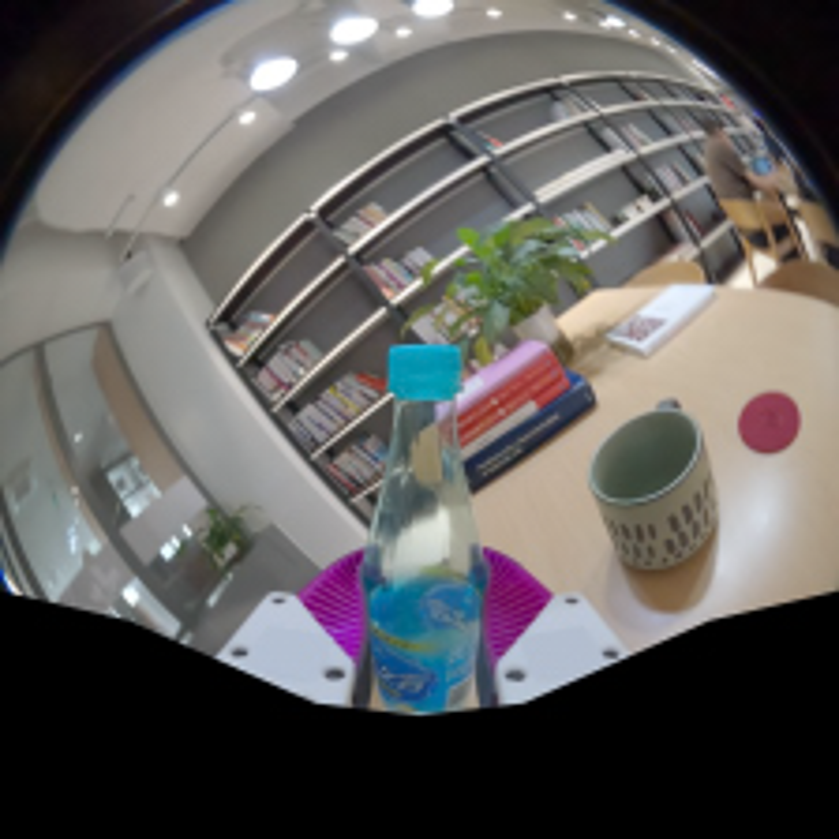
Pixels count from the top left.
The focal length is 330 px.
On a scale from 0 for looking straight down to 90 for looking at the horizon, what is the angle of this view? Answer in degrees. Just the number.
80

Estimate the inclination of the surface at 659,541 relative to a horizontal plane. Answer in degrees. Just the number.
88

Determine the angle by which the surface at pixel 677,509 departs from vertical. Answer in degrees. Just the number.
1

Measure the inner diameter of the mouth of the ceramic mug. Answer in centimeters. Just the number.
9.0

